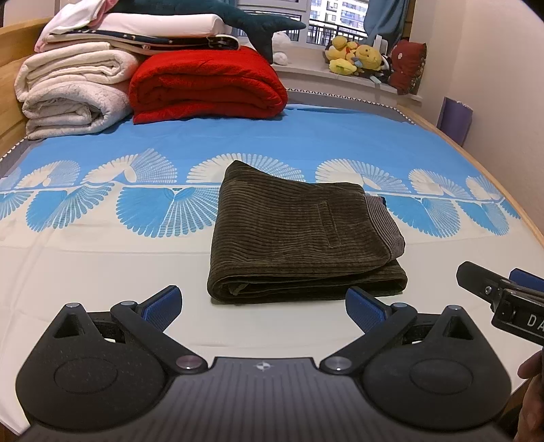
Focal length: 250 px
What's the distance to the point at (340, 41) from the camera position? Give it in inches. No need to be exact. -> 46
The point at (349, 27) is how far from the camera? Give it in inches. No need to be exact. -> 60
Which is nearer to us in this shot, the point at (404, 102) or the point at (220, 317)? -> point at (220, 317)
Distance of the point at (170, 240) from the lens? Give it in inches. No need to be exact. -> 16
